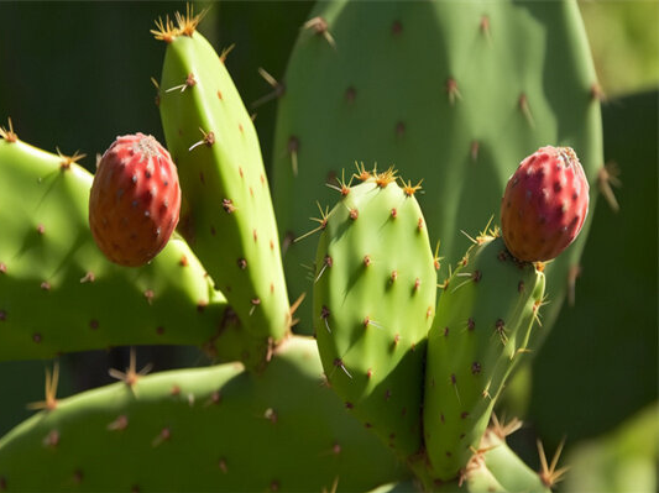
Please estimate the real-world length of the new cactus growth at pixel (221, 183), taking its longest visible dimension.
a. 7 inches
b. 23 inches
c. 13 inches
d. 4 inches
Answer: a. 7 inches
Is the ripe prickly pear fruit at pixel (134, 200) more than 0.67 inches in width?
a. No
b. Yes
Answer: b. Yes
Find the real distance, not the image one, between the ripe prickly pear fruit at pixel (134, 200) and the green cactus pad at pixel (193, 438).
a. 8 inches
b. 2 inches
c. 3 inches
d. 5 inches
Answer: a. 8 inches
